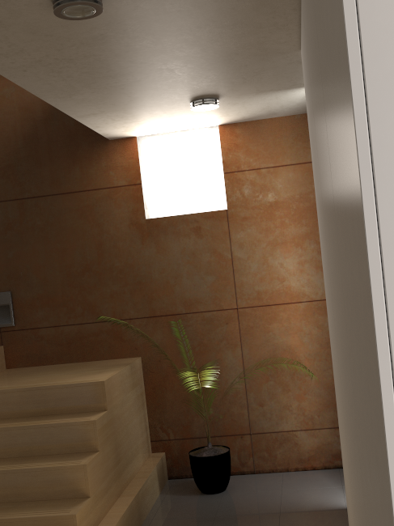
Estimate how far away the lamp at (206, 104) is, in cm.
431.4
